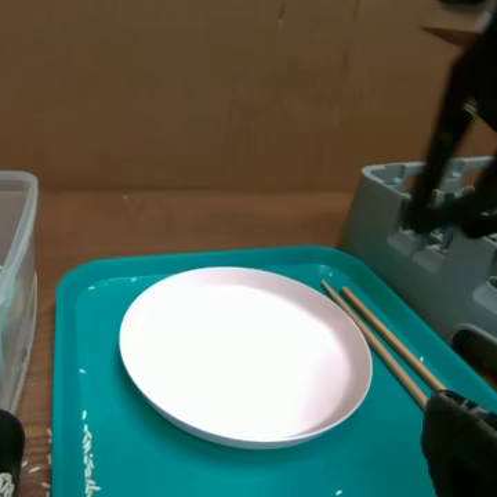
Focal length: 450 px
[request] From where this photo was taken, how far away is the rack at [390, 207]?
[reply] About 42.9 centimeters
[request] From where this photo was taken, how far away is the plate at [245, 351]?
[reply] About 34.8 centimeters
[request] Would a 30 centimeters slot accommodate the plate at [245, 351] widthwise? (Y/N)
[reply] Y
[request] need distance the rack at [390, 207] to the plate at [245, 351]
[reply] About 20.5 centimeters
